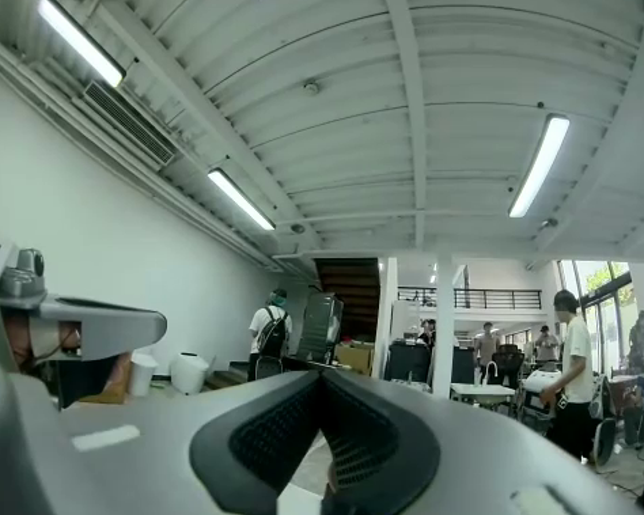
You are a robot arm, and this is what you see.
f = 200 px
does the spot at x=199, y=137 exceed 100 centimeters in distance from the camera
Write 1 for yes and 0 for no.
1
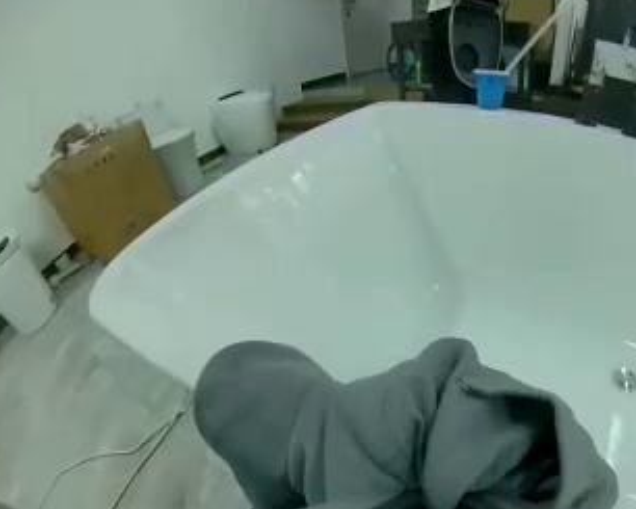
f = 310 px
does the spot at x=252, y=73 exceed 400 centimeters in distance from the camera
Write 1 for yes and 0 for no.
0
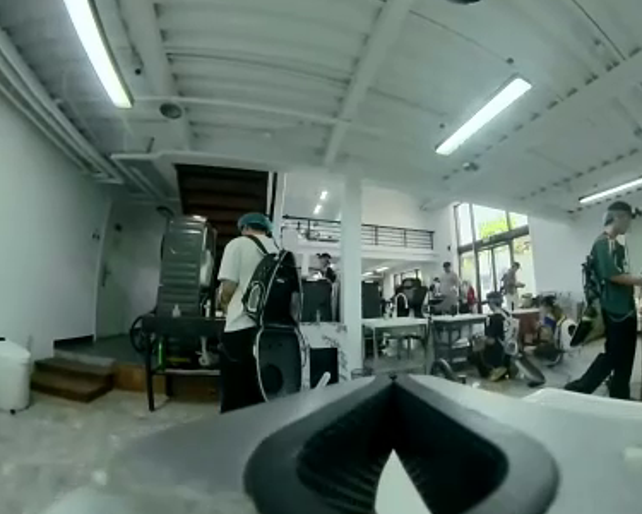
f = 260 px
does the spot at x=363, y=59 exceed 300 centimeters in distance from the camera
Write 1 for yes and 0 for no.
0
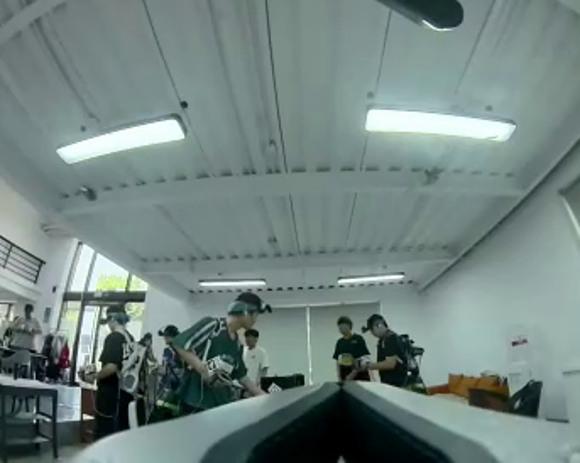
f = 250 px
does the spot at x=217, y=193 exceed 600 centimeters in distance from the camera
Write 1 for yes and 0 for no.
0
